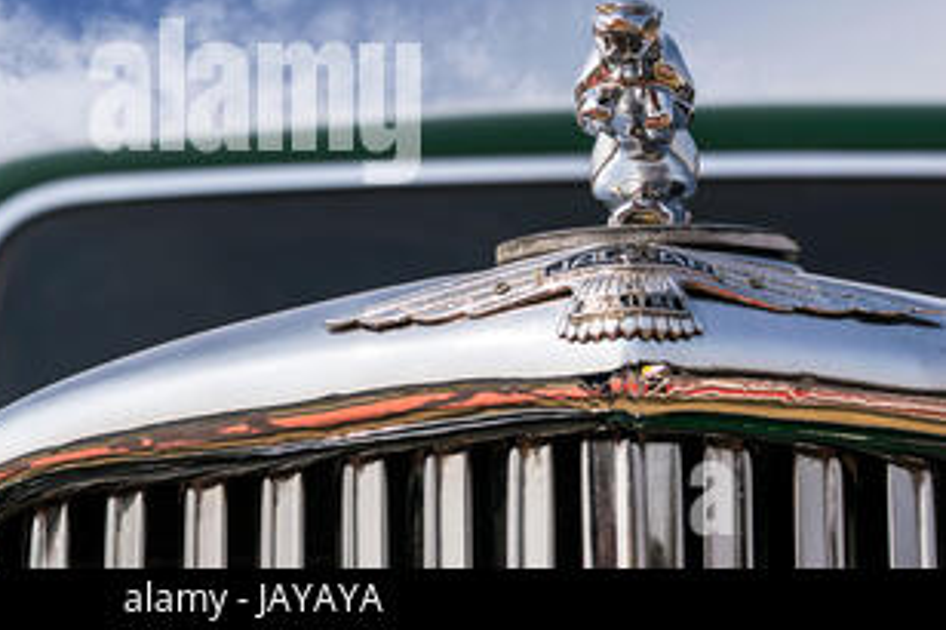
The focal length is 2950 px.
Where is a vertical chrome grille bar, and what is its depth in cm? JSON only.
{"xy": [612, 505], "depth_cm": 95.7}
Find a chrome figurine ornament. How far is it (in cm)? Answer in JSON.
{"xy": [637, 115], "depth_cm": 104.9}
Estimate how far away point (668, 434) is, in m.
0.96
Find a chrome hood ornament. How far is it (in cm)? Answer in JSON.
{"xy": [643, 222], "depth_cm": 104.1}
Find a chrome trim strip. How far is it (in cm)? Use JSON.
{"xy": [529, 508], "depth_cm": 96.5}
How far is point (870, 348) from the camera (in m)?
0.98
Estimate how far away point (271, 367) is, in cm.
101.5
